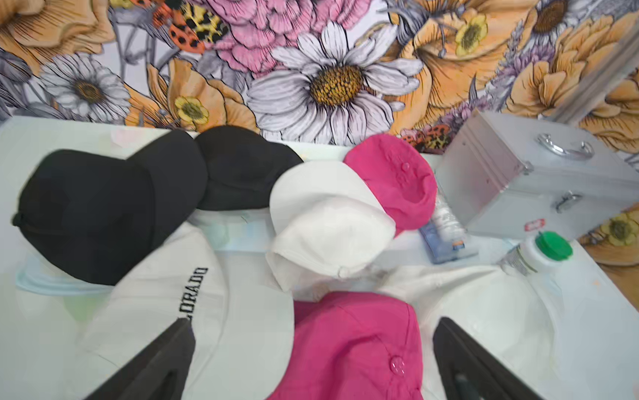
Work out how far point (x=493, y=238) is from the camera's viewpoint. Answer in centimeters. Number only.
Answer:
49
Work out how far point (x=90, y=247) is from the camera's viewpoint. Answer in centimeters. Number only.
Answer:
29
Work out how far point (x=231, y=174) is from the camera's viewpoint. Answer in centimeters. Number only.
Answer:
37
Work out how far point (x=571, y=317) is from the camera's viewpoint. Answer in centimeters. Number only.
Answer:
41
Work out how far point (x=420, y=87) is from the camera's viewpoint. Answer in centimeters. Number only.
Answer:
51
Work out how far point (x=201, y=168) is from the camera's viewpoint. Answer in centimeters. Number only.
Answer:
37
